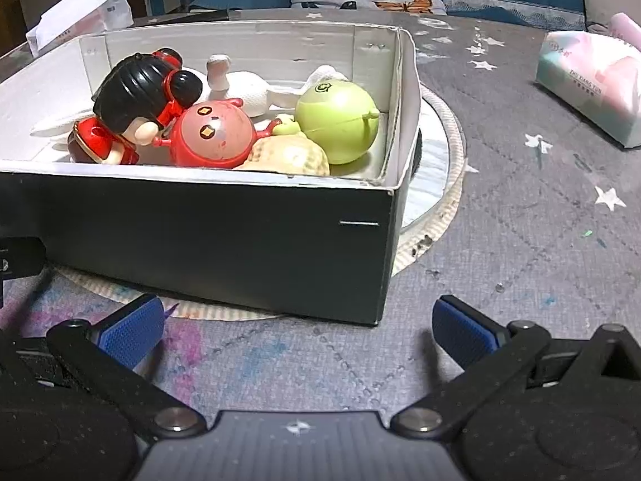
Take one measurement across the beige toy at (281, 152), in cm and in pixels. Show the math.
Actual size ≈ 3.7 cm
Edge pixels: (251, 151), (326, 155)
Apparent size = √((326 − 251)² + (155 − 151)²) = 75 px
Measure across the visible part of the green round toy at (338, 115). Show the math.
Actual size ≈ 4.8 cm
Edge pixels: (312, 85), (368, 150)
Apparent size = √((368 − 312)² + (150 − 85)²) = 86 px
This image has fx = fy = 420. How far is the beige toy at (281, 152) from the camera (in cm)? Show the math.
Distance = focal length × actual size ÷ apparent size = 420 × 3.7 ÷ 75 = 20.7 cm
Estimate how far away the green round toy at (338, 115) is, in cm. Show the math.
Distance = focal length × actual size ÷ apparent size = 420 × 4.8 ÷ 86 = 23.4 cm
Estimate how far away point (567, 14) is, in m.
1.429
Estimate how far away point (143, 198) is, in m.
0.144
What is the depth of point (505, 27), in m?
0.486
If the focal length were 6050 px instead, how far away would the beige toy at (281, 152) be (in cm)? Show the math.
Distance = focal length × actual size ÷ apparent size = 6050 × 3.7 ÷ 75 = 298.5 cm
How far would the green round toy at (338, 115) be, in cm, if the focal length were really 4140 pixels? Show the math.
Distance = focal length × actual size ÷ apparent size = 4140 × 4.8 ÷ 86 = 231.1 cm
